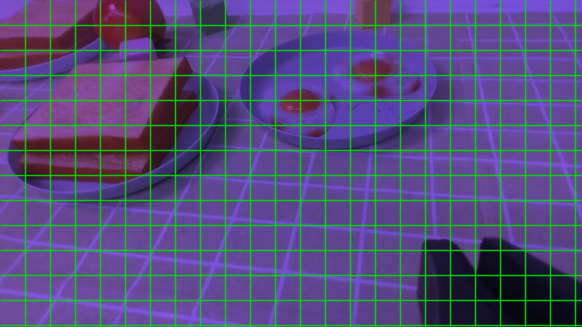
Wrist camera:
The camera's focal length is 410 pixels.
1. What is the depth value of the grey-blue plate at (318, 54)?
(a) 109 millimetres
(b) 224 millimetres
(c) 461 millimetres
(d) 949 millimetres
c
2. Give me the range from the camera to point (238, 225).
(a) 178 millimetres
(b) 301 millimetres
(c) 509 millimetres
b
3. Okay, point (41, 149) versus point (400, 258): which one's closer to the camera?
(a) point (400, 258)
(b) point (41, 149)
a
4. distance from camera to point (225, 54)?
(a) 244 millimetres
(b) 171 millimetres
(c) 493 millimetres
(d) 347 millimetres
c
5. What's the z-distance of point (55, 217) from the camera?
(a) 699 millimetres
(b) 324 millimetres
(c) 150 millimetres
b
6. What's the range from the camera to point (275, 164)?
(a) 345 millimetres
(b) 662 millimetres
a
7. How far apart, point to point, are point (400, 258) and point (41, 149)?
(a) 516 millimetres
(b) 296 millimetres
b
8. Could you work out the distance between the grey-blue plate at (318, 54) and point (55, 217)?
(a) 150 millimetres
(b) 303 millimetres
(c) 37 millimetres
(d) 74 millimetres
b
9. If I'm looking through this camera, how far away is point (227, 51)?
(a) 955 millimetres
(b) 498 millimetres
b
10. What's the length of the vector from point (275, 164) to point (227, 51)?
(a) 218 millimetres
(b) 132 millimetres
a
